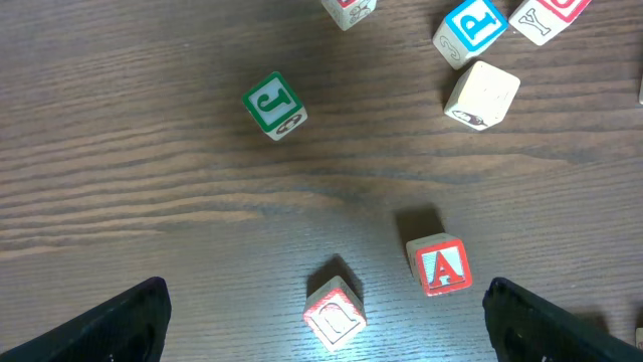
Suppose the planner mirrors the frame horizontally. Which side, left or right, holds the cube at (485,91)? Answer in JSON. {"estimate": "left"}
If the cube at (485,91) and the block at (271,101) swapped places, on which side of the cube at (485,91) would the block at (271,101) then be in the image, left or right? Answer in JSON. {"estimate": "right"}
